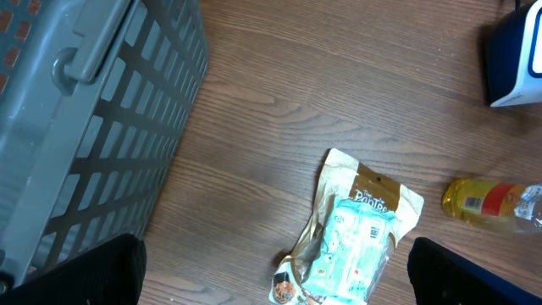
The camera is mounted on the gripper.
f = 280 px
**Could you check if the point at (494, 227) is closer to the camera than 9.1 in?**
no

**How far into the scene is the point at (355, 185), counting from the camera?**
14.4 in

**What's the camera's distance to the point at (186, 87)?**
12.8 in

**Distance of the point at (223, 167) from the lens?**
15.5 in

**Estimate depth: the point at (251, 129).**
15.6 in

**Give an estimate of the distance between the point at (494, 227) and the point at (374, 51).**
10.8 in

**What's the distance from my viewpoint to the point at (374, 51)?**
16.0 in

